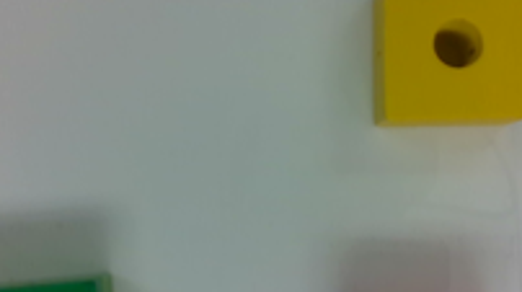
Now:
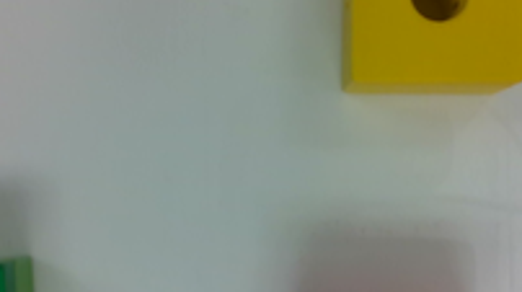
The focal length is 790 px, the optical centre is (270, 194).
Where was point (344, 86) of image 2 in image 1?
[376, 122]
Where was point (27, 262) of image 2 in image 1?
[108, 278]
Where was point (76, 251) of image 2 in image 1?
[148, 268]
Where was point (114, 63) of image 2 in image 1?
[178, 105]
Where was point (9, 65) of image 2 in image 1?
[88, 109]
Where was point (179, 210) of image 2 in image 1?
[236, 231]
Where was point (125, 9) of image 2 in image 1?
[187, 58]
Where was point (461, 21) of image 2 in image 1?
[477, 68]
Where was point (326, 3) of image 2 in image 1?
[360, 50]
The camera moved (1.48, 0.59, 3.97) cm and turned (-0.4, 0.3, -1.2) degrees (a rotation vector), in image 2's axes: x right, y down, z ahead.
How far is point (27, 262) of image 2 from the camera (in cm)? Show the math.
In image 1: (108, 278)
Lens distortion: small
With the camera's turn undone = (108, 278) rotated by (0.4, -0.3, 1.2) degrees = (102, 269)
Shift in x = 102 - 27 = 75 px
Pixels from centre = 102 - 270 = -168 px
Depth = (focal length * move right - pixels from centre * move ahead) / shift = (790 * 1.48 - (-168) * 3.97) / 75 = (1169.2 - (-666.96)) / 75 = 1836.16 / 75 = 24.5 cm
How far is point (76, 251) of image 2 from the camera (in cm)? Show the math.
In image 1: (148, 268)
Lens distortion: small
With the camera's turn undone = (148, 268) rotated by (0.4, -0.3, 1.2) degrees = (142, 260)
Shift in x = 142 - 76 = 66 px
Pixels from centre = 142 - 270 = -128 px
Depth = (focal length * move right - pixels from centre * move ahead) / shift = (790 * 1.48 - (-128) * 3.97) / 66 = (1169.2 - (-508.16)) / 66 = 1677.36 / 66 = 25.4 cm
